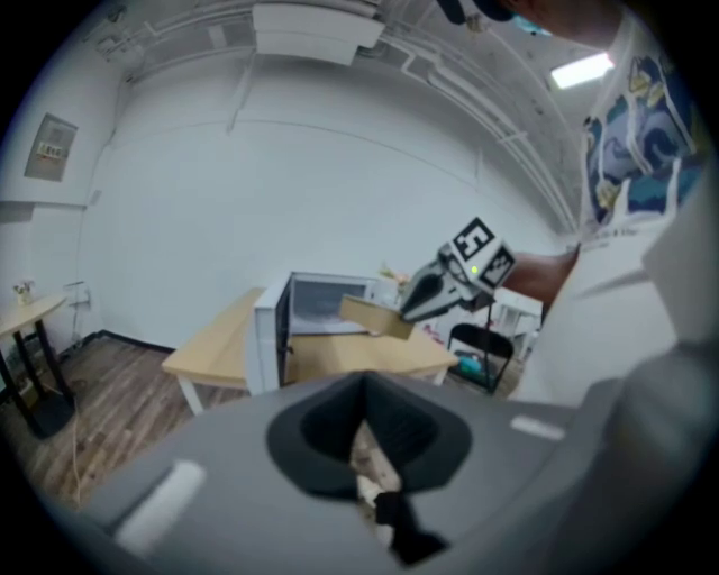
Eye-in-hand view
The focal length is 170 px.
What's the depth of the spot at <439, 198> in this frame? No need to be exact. around 1.64 m
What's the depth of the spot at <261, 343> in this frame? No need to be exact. around 0.23 m
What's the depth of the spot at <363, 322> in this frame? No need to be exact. around 0.29 m
